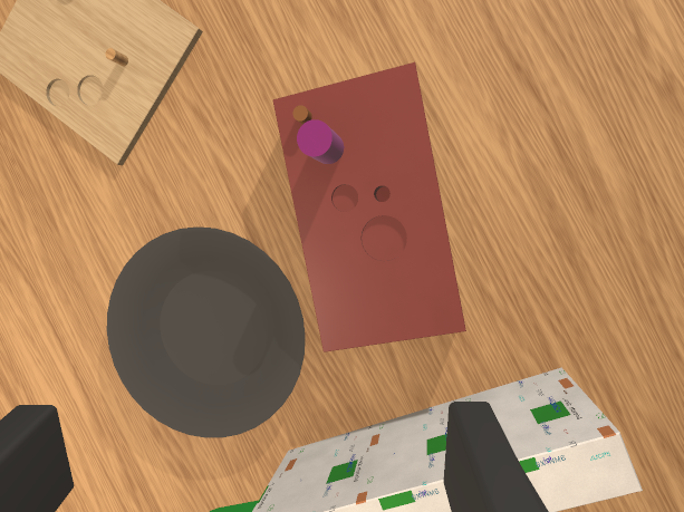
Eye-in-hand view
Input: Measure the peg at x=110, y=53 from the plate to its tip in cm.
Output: About 1.7 cm.
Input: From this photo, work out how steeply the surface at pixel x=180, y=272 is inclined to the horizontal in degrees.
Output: About 22°.
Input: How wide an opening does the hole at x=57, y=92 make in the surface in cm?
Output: About 2.6 cm.
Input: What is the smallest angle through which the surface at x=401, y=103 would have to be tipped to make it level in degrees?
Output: About 0°.
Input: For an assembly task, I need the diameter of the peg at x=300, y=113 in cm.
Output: About 1.2 cm.
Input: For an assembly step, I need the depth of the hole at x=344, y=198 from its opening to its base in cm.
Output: About 0.4 cm.
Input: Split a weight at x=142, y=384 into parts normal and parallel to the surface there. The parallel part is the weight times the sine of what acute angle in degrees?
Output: About 31°.
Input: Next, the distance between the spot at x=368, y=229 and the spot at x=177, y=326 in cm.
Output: About 21.4 cm.
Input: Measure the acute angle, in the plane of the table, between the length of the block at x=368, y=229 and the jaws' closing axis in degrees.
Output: About 79°.
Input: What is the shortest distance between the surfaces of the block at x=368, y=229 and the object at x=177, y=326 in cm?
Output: About 1.8 cm.
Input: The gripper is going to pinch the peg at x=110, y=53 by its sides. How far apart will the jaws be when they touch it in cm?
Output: About 1.0 cm.
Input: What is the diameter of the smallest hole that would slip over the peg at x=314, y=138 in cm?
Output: About 2.5 cm.
